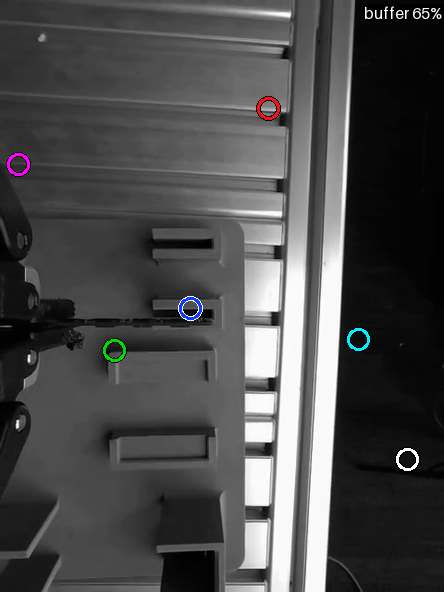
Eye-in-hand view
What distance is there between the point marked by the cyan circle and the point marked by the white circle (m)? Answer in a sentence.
The distance of the point marked by the cyan circle from the point marked by the white circle is about 0.380 metres.
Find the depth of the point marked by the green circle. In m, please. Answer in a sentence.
Measured from the camera, the point marked by the green circle is 0.207 metres away.
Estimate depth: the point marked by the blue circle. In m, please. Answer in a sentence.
The depth of the point marked by the blue circle is 0.189 metres.
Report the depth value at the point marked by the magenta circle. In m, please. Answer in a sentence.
Looking through the camera, the point marked by the magenta circle is about 0.207 metres away.
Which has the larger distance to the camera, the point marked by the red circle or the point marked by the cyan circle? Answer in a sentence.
Checking the point marked by the red circle against the point marked by the cyan circle, the farther from the camera turns out to be the point marked by the cyan circle.
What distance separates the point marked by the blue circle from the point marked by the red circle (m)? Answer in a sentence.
In the real scene, the point marked by the blue circle and the point marked by the red circle are separated by 0.126 metres, point to point.
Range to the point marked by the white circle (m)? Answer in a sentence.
The point marked by the white circle appears at a camera distance of 1.045 metres.
